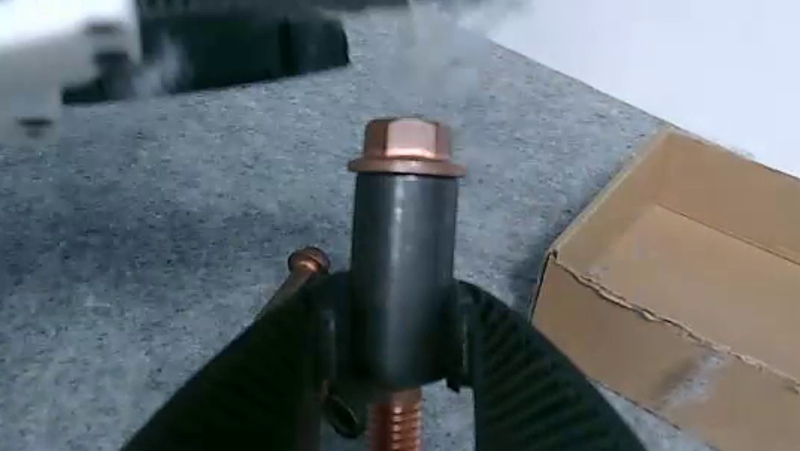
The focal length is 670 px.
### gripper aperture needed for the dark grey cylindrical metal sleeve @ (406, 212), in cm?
The dark grey cylindrical metal sleeve @ (406, 212): about 1.7 cm.

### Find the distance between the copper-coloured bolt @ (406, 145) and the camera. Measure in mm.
112 mm or so.

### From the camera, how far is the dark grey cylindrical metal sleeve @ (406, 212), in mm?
Maybe 107 mm.

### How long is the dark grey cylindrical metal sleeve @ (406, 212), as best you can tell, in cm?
I'd say 3.4 cm.

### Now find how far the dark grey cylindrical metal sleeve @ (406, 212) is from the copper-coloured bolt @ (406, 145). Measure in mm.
Straight line: 12 mm.

